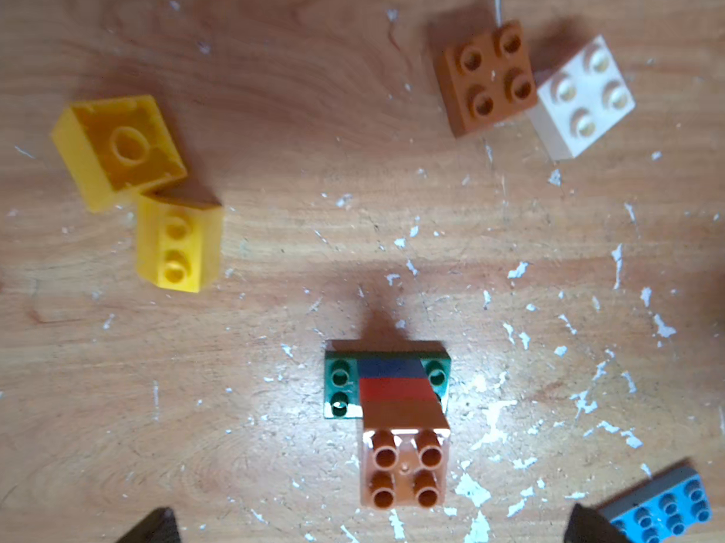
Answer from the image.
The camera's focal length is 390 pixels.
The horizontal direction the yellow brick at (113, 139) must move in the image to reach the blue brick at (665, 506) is right.
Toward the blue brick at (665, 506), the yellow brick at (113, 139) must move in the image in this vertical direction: down.
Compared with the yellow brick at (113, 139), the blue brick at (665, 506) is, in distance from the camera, farther.
